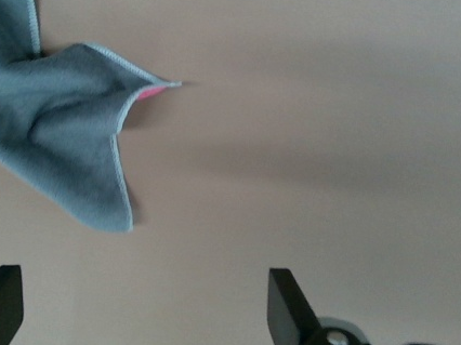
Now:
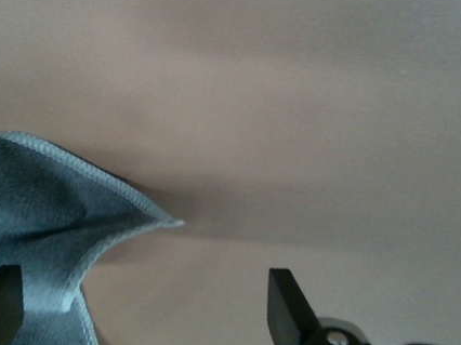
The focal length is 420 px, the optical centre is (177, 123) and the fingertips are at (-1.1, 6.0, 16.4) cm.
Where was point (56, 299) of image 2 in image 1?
[111, 123]
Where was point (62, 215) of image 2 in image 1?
[112, 88]
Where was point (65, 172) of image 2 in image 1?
[115, 66]
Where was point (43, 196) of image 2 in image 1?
[104, 75]
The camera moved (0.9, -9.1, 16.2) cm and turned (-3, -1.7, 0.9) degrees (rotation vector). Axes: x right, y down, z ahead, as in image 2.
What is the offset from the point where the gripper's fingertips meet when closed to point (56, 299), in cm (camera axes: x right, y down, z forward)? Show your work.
Match in image 1: (111, 123)
Lens distortion: small
With the camera's turn undone = (111, 123) rotated by (3, 1.7, -0.9) degrees = (123, 102)
Shift in y = 102 − 299 = -197 px
Pixels from centre = 102 − 123 = -21 px
Depth = (focal length × move down − pixels from centre × move ahead) / shift = (420 × (-9.1) − (-21) × 16.2) / (-197) = (-3822 − (-340.2)) / (-197) = -3481.8 / (-197) = 17.7 cm
Right of the camera = (x − centre x) × depth / focal length = (56 − 177) × 17.7 / 420 = -5.1 cm
Down from the camera = (y − centre y) × depth / focal length = (299 − 123) × 17.7 / 420 = 7.4 cm
From the fingertips = (right, down, depth) − fingertips = (-5.1, 7.4, 17.7) − (-1.1, 6.0, 16.4) = (-4.0, 1.4, 1.3) cm
Between the fingers? maybe
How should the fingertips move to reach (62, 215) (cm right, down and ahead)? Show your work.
Match in image 1: (112, 88)
Lens distortion: small
With the camera's turn undone = (112, 88) rotated by (3, 1.7, -0.9) degrees = (124, 67)
Shift in y = 67 − 215 = -148 px
Pixels from centre = 67 − 123 = -56 px
Depth = (focal length × move down − pixels from centre × move ahead) / shift = (420 × (-9.1) − (-56) × 16.2) / (-148) = (-3822 − (-907.2)) / (-148) = -2914.8 / (-148) = 19.7 cm
Right of the camera = (x − centre x) × depth / focal length = (62 − 177) × 19.7 / 420 = -5.4 cm
Down from the camera = (y − centre y) × depth / focal length = (215 − 123) × 19.7 / 420 = 4.3 cm
From the fingertips = (right, down, depth) − fingertips = (-5.4, 4.3, 19.7) − (-1.1, 6.0, 16.4) = (-4.3, -1.7, 3.3) cm
Between the fingers? no
